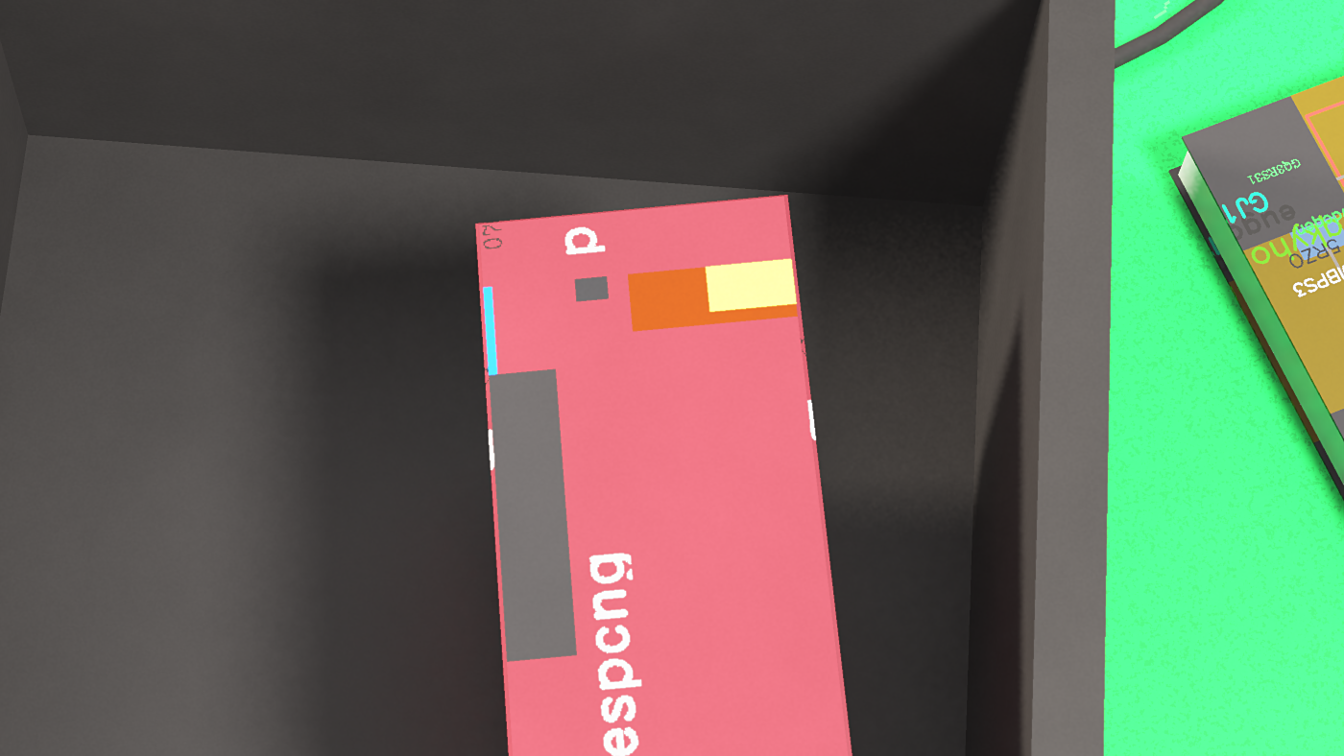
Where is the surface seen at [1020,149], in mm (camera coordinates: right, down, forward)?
(77, -51, 761)

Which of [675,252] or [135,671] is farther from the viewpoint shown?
[135,671]

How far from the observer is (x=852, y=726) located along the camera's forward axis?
0.783m

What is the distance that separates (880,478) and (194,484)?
160 millimetres

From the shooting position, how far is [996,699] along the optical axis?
28.58 inches

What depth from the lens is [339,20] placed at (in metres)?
0.770

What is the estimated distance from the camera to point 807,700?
0.656 m

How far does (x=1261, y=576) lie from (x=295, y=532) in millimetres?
226

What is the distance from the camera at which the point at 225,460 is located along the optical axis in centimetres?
80.3

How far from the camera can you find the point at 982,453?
0.793 metres

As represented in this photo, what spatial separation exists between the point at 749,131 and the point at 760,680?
0.618ft

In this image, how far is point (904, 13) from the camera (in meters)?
0.751

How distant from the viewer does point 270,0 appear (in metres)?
0.764

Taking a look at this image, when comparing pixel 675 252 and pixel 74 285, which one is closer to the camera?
pixel 675 252

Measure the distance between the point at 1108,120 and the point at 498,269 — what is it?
0.427ft

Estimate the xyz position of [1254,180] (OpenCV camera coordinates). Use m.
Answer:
(0.139, -0.047, 0.824)

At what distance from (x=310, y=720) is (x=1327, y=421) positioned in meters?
0.247

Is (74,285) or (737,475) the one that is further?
(74,285)

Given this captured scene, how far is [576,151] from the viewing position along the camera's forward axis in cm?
82.2

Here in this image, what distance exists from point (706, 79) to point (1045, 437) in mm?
144

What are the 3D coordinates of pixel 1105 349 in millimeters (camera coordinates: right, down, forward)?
(87, -6, 694)
